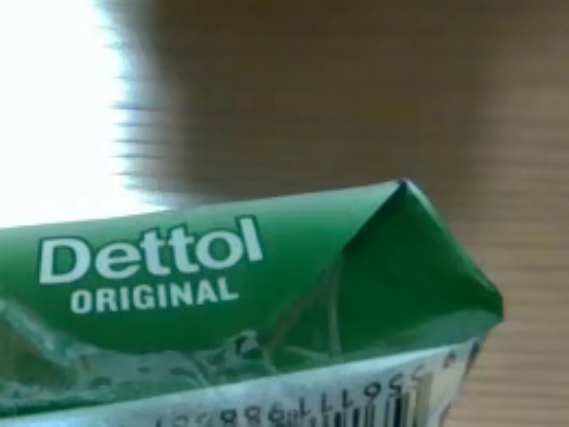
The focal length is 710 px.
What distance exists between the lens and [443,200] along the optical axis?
0.481 feet

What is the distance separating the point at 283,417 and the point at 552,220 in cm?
10.7

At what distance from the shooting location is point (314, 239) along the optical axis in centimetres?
6.9

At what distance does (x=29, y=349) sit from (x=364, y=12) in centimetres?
8.3

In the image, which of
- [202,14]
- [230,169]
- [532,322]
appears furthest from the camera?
[532,322]

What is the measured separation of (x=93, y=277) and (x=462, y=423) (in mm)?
152

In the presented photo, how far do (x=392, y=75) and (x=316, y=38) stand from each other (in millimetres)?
16

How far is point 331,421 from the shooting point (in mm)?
62

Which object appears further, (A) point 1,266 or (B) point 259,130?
(B) point 259,130

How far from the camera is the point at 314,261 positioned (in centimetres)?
6.7

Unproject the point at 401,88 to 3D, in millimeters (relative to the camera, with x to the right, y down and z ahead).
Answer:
(20, -22, 130)

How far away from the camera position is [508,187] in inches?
5.75

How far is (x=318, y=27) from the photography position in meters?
0.121

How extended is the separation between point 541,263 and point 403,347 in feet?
0.354

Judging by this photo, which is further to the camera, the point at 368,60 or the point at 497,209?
the point at 497,209

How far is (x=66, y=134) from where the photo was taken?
0.426ft

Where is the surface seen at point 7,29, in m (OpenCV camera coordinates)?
(-0.047, -0.032, 0.116)

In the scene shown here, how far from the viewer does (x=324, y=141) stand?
136mm

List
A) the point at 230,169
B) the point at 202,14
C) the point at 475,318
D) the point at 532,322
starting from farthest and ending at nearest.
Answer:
the point at 532,322 → the point at 230,169 → the point at 202,14 → the point at 475,318

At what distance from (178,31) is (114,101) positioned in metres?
0.018

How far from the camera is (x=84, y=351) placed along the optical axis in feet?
0.196

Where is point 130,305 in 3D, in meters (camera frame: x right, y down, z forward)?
(-0.014, 0.008, 0.063)

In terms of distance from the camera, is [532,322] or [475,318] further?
[532,322]
